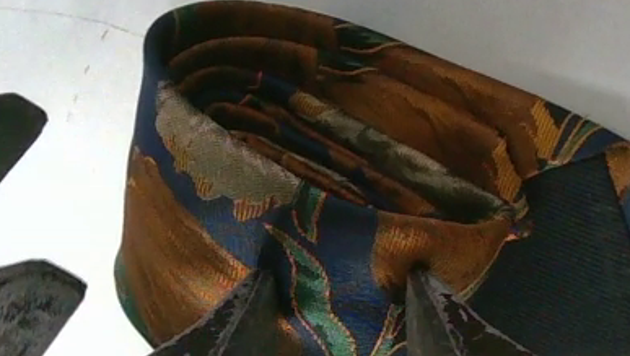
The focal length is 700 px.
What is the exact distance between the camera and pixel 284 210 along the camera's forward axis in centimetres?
13.7

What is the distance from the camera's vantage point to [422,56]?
165 millimetres

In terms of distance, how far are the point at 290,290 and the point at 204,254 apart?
20 millimetres

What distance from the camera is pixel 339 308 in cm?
14.0

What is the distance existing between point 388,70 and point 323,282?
57mm

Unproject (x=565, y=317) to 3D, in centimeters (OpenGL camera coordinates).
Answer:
(5.9, -3.3, -16.0)

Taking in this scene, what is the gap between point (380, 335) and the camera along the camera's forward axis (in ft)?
0.462

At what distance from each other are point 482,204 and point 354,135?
0.105ft

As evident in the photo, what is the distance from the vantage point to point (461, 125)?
0.161 metres

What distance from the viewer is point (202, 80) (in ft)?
0.529

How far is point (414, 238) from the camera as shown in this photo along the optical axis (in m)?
0.137

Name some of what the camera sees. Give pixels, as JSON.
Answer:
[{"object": "rolled tie", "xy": [331, 184]}]

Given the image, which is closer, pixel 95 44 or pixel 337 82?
pixel 337 82

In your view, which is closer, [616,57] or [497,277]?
[616,57]

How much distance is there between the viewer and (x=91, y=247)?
300mm

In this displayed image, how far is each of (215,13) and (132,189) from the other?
0.151 ft

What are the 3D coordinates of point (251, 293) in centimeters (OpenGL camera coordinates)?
(-1.1, -2.1, -12.6)

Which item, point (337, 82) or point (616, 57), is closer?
point (616, 57)
